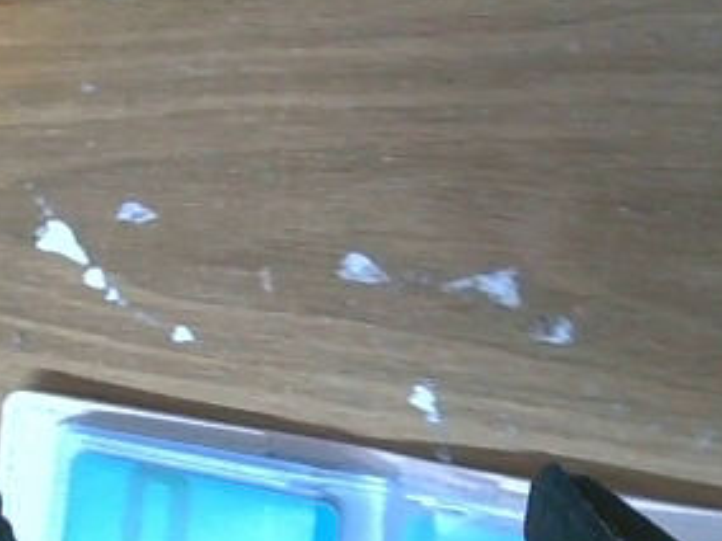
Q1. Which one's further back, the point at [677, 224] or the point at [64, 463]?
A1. The point at [64, 463]

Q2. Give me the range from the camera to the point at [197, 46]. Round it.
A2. 19 cm

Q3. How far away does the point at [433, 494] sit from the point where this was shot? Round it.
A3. 17 cm

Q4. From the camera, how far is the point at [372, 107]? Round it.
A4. 18 cm

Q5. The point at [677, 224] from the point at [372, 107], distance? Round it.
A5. 6 cm

